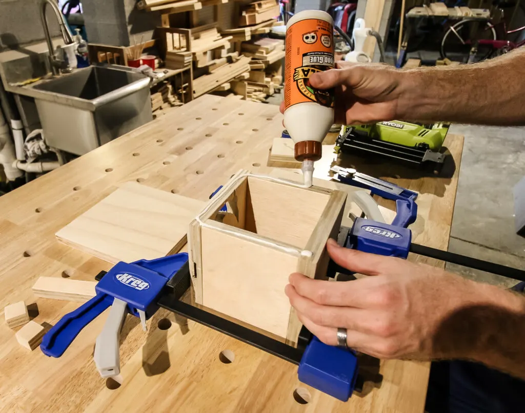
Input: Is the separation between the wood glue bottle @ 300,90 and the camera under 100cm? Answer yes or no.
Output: yes
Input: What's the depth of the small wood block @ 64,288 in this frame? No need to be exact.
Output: about 58cm
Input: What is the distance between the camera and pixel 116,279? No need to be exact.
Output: about 51cm
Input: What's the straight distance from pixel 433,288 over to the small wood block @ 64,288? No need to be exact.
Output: about 46cm
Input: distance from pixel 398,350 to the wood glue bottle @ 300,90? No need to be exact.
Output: about 33cm
